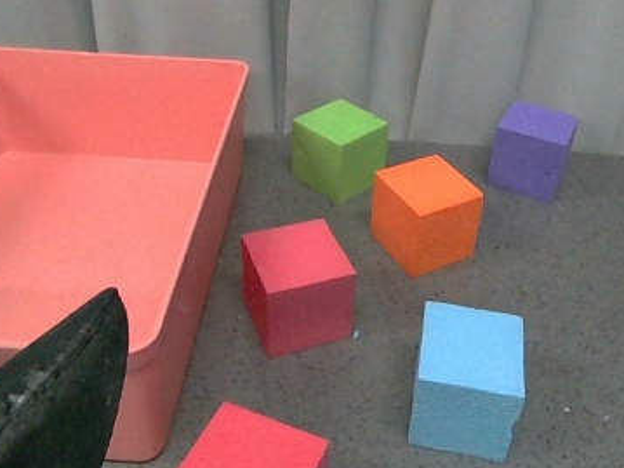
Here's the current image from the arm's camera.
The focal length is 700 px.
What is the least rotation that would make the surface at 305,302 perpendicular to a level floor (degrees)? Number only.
2

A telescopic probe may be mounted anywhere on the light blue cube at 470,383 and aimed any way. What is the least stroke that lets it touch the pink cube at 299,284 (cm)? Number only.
5.0

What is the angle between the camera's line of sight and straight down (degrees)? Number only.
53

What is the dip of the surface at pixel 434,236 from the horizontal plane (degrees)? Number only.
89

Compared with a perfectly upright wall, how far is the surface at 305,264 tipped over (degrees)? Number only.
89

